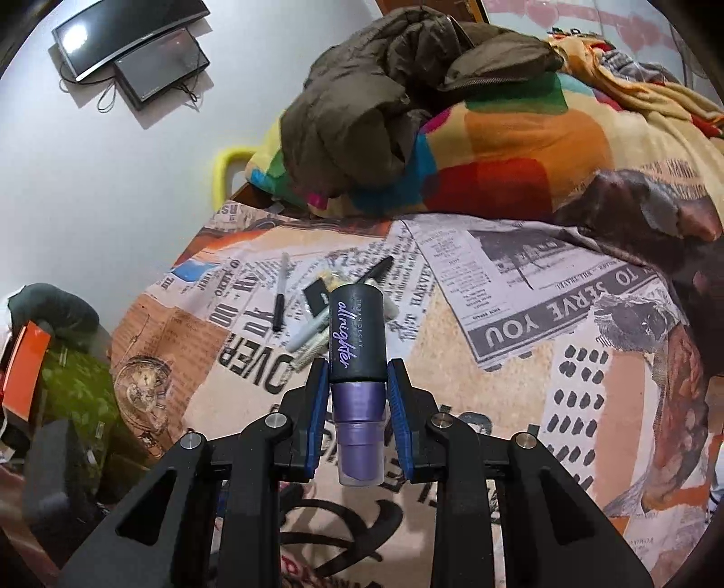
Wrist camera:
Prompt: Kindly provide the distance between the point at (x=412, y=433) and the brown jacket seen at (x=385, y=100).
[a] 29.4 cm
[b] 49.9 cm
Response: [a]

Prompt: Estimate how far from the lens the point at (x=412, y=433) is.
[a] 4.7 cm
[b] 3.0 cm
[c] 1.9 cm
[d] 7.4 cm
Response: [d]

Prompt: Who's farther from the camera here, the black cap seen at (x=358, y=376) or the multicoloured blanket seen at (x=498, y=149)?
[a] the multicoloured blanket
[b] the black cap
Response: [a]

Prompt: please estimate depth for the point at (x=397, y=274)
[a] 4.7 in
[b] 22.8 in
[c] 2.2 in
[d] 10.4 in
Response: [d]

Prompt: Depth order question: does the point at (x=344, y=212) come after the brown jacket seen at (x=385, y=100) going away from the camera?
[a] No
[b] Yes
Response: [b]

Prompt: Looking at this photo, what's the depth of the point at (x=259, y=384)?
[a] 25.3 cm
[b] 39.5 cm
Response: [a]

